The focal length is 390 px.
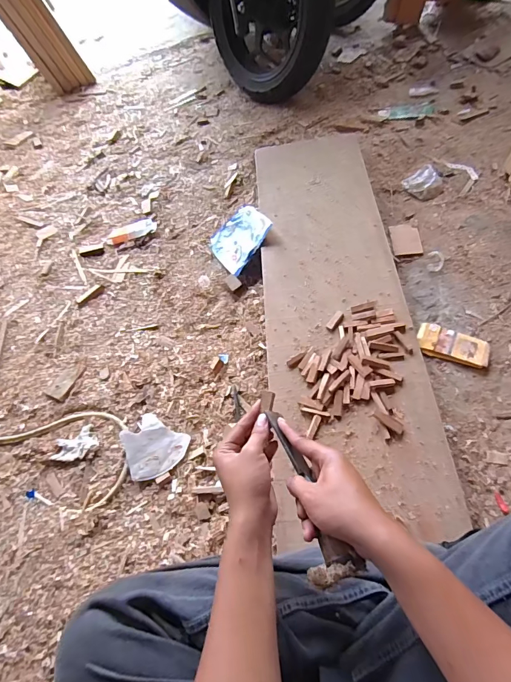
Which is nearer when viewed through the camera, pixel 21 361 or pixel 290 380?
pixel 290 380

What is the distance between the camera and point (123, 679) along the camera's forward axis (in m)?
0.376

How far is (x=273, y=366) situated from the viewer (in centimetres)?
73.2

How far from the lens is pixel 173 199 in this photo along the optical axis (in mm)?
1133

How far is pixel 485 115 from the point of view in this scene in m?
1.041

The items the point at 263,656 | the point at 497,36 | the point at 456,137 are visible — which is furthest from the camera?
the point at 497,36

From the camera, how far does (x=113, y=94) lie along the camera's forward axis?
158.1 centimetres

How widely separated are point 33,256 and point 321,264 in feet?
2.687

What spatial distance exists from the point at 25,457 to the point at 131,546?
11.87 inches

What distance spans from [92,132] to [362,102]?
0.979 m

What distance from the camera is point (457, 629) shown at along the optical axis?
305mm

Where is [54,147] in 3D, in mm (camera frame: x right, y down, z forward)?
(-750, -720, 1444)

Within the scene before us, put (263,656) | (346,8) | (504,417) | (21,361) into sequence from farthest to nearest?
(346,8), (21,361), (504,417), (263,656)

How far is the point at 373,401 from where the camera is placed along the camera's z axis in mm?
658

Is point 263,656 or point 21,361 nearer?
point 263,656

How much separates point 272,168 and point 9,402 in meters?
0.850

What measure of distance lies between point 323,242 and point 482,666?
73.9 cm

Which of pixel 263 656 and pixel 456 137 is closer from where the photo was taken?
pixel 263 656

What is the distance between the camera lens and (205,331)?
35.00 inches

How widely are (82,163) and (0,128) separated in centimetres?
56.5

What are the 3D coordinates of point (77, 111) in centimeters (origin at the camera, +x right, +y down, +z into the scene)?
(-71.8, -92.9, 156.6)

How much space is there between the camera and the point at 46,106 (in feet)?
5.453

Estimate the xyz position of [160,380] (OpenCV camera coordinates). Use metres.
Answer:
(-0.200, 0.084, 0.818)
